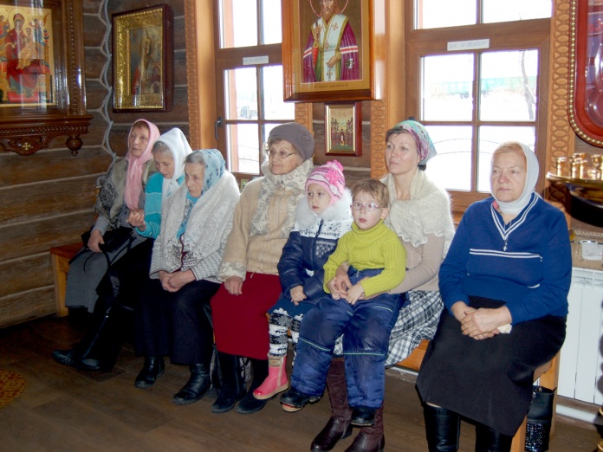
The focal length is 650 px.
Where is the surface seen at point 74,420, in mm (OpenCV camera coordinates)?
(-1044, 897, 3033)

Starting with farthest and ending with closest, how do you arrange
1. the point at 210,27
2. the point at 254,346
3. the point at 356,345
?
1. the point at 210,27
2. the point at 254,346
3. the point at 356,345

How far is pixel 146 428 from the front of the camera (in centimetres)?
293

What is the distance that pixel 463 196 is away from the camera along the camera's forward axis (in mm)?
3364

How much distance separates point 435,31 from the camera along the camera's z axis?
3.34 metres

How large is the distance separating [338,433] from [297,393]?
24cm

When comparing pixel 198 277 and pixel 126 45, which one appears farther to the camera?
pixel 126 45

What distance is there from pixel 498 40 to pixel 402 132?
2.44 ft

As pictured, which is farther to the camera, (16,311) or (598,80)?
(16,311)

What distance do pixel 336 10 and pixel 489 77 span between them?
89 centimetres

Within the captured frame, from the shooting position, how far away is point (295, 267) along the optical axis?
2.99 m

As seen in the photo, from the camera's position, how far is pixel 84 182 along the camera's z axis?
4770 mm

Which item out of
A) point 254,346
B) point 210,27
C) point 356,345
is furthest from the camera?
point 210,27

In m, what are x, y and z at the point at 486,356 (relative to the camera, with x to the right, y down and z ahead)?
(0.66, 0.46, 2.31)

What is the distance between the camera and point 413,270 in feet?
9.09

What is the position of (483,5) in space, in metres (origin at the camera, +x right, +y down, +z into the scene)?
(0.89, -1.08, 3.18)

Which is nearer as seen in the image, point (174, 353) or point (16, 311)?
point (174, 353)

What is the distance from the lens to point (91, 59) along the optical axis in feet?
15.3

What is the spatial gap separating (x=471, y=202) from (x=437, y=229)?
61 centimetres

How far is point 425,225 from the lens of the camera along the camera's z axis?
9.22ft

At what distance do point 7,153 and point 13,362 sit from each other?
1382mm

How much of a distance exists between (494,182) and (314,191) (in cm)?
80

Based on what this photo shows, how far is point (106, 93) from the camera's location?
479 centimetres
